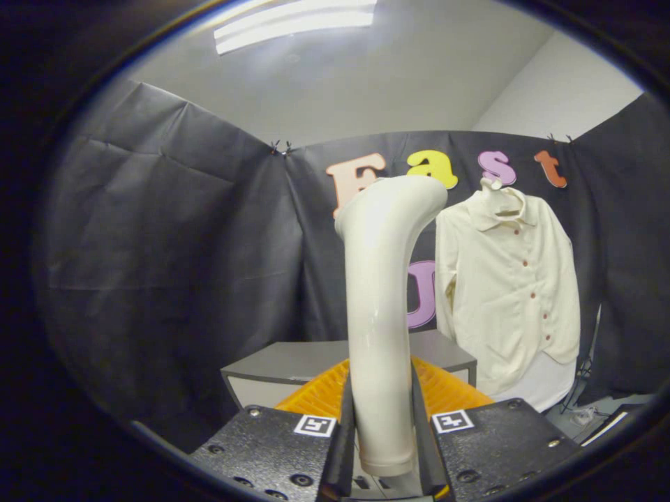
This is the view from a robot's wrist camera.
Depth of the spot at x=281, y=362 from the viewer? about 45.0 cm
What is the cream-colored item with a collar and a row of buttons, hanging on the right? A button-up shirt
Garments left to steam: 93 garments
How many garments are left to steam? 93 garments
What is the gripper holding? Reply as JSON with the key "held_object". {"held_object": "a smooth white object with a long handle and a bent top"}
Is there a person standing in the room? No, nobody is visible.
